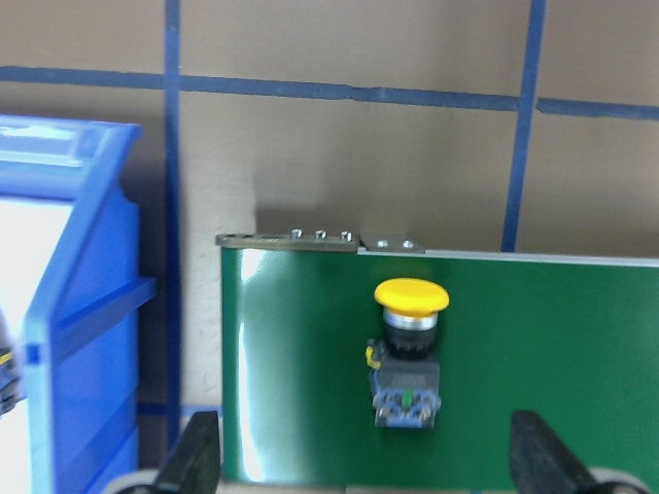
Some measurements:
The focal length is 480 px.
Before approaching the yellow button, how far must I move horizontally and vertically to be lined up? (in m)
=> 0.032 right; 0.018 up
how much further does the gripper need to advance to be level with the yellow button
(in m)
=> 0.108
